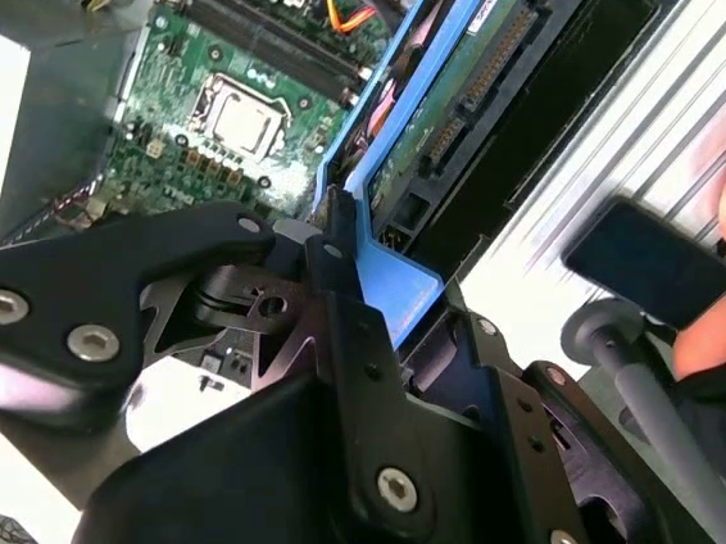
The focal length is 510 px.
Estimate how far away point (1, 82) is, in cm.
25.9
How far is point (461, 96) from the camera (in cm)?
12.4
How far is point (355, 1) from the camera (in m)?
0.336
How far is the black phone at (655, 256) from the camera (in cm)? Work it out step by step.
True size ≈ 7.7 cm
Edges: (628, 299), (674, 228)
Apparent size = √((674 - 628)² + (299 - 228)²) = 85 px
Distance = focal length · true size / apparent size = 510 · 7.7 / 85 = 46.2 cm
